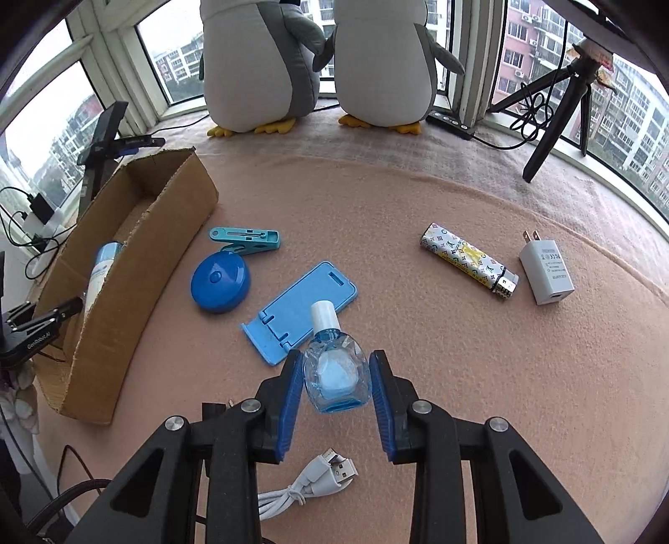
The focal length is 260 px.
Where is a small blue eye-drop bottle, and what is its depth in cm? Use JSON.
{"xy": [338, 380], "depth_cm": 10.8}
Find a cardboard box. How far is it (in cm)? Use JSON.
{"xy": [159, 199], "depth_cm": 15.8}
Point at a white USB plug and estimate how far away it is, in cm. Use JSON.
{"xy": [542, 261], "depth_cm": 15.0}
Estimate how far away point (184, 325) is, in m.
0.18
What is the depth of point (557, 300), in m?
0.15
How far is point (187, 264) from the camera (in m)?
0.21
